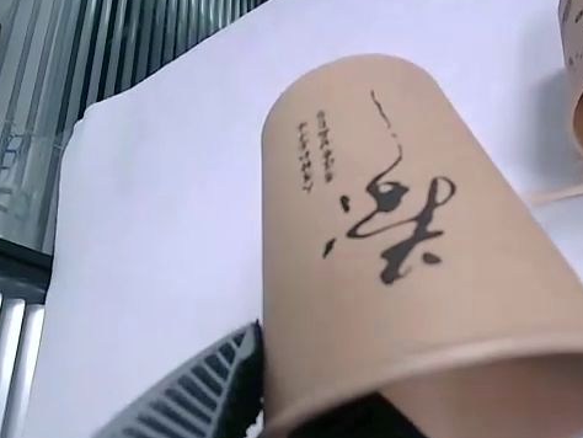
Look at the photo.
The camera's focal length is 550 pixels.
the spot at pixel (27, 270) z distance from camera (millimetres): 552
distance camera to the spot at pixel (443, 330) (millimetres): 89
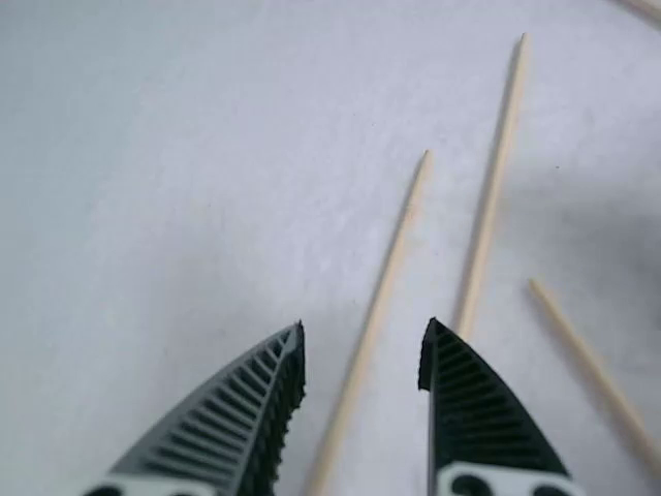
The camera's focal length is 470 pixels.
the spot at pixel (473, 222) z distance from camera (millimetres): 203
distance camera to the spot at pixel (498, 360) (millimetres): 175
